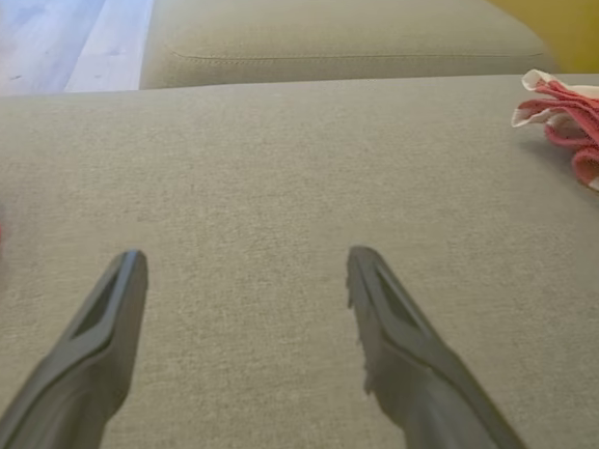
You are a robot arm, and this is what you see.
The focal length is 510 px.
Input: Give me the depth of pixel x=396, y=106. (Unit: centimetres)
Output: 40.9
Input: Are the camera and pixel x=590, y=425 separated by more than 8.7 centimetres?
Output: Yes
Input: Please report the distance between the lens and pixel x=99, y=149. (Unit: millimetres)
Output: 331
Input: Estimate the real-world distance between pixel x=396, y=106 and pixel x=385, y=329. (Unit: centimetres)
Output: 34.8
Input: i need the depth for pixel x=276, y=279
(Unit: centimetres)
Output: 24.4
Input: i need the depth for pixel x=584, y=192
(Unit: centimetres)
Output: 32.0
